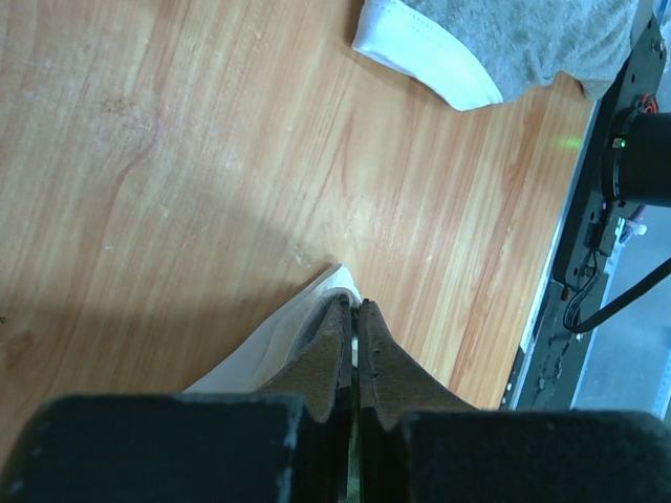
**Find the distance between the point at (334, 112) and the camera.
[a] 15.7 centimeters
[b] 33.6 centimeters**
[a]

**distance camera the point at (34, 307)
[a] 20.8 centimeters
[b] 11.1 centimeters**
[b]

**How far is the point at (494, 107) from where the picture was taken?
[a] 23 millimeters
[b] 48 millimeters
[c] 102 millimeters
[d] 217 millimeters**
[d]

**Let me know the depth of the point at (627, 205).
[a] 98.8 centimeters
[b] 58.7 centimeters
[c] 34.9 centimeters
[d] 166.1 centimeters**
[c]

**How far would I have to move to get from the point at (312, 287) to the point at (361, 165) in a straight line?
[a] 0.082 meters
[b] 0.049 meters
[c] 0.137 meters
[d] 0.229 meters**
[b]

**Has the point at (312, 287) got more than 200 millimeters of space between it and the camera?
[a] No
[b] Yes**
[a]

